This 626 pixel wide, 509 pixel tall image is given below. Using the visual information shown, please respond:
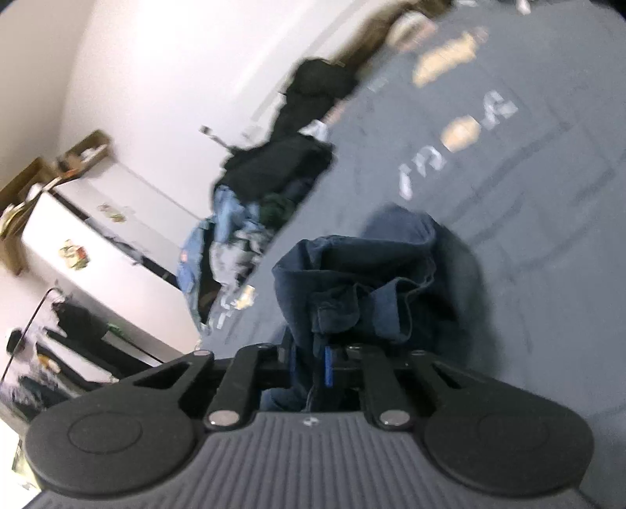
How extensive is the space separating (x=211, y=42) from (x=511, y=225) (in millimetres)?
1985

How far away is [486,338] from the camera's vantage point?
0.164 metres

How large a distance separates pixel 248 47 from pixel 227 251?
142.5cm

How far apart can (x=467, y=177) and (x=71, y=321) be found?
2.248m

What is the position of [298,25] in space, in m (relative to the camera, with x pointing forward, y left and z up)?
(1.230, 0.061, 1.330)

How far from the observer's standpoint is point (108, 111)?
1.778 meters

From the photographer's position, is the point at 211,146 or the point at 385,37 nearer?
the point at 385,37

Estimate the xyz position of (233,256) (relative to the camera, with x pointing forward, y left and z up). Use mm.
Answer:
(783, 208, 20)

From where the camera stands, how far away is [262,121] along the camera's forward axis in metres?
1.721

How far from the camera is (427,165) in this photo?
34.6 centimetres

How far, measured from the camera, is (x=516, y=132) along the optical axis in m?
0.228

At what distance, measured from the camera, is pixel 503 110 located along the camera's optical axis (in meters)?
0.260

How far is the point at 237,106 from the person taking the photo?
168.1cm

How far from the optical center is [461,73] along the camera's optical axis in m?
0.407

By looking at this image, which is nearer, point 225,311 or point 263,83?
point 225,311

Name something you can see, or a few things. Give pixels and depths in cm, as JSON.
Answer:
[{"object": "white cabinet", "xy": [98, 250], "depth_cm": 160.4}, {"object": "white wall", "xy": [176, 78], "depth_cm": 159.0}, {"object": "grey printed bed cover", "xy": [527, 195], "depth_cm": 18.8}]

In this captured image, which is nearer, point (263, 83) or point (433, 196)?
point (433, 196)

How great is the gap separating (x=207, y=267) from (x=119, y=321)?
1.179 metres
